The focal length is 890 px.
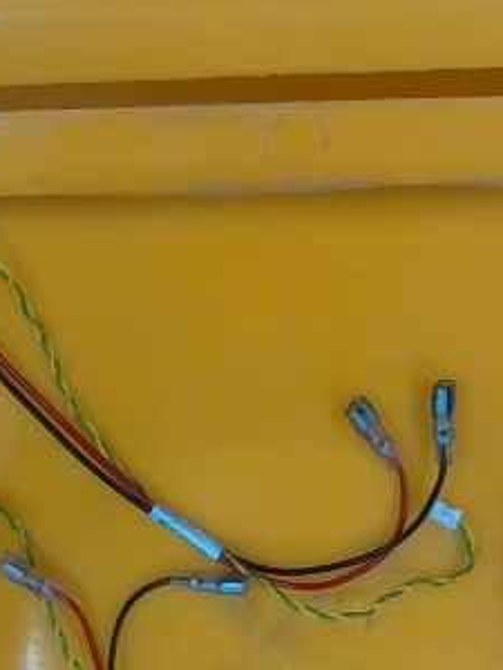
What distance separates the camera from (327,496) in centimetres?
24.7

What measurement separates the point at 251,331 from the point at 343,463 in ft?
0.149

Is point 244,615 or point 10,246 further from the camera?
point 244,615

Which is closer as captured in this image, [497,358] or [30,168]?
[30,168]

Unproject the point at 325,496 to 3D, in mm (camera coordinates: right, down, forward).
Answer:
(21, 45, 247)

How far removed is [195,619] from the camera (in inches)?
10.29

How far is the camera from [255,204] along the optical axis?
0.731 feet

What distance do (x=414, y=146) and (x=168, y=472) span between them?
12.7 centimetres

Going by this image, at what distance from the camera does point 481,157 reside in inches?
6.09

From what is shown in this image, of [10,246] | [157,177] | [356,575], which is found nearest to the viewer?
[157,177]

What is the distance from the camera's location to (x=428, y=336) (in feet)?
0.759

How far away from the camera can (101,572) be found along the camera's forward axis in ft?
0.845

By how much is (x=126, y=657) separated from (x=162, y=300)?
112mm

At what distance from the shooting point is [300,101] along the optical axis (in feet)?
0.505

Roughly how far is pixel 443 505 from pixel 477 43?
137 millimetres

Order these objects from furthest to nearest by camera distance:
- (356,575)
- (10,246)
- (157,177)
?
(356,575)
(10,246)
(157,177)

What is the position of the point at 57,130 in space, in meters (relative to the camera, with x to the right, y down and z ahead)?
(-0.034, -0.036, 0.157)

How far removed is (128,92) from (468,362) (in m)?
0.122

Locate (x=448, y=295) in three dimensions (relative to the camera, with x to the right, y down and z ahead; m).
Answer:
(0.051, -0.010, 0.228)

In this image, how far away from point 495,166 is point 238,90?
47mm

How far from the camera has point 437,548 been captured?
0.251 m

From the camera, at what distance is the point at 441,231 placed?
0.731ft

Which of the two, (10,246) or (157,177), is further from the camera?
(10,246)
